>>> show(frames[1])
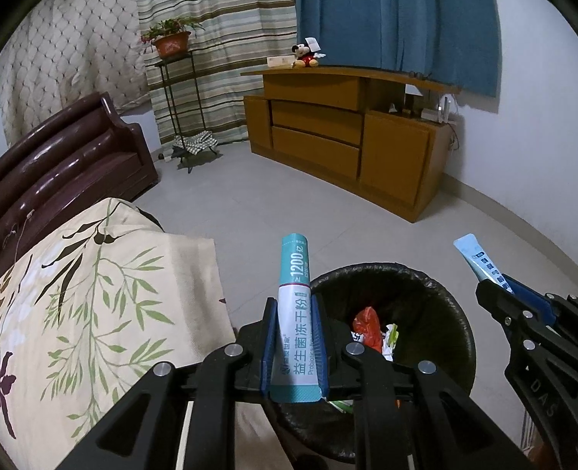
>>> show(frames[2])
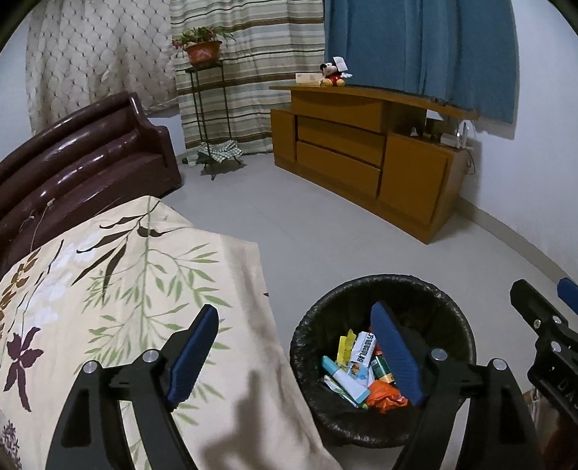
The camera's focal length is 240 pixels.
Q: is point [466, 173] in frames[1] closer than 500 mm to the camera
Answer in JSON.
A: {"result": false}
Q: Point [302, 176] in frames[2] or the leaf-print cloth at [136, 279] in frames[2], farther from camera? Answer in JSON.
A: {"result": "point [302, 176] in frames[2]"}
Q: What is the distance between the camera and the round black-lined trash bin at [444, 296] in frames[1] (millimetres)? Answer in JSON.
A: {"result_mm": 241}
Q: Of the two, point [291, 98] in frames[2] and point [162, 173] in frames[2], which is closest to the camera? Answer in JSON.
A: {"result": "point [291, 98] in frames[2]"}
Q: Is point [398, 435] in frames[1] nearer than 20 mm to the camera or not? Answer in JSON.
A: {"result": false}
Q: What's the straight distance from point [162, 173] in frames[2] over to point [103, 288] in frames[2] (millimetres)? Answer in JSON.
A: {"result_mm": 1670}
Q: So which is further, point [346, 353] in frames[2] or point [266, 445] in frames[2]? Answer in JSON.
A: {"result": "point [346, 353] in frames[2]"}
